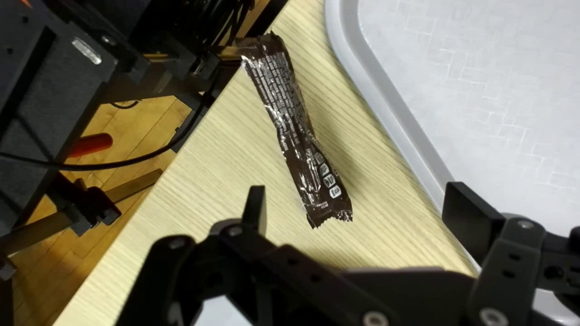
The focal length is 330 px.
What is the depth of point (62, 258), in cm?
125.1
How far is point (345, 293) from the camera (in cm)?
7.6
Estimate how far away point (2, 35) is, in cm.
22.0
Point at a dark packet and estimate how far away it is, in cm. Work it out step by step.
Location: (263, 51)
Endpoints: (256, 38), (331, 216)
Apparent span = sqrt((331 - 256)^2 + (216 - 38)^2) = 193 px
Actual span ≈ 12.7 cm
Depth = focal length * actual span / apparent span = 330 * 12.7 / 193 = 21.7 cm
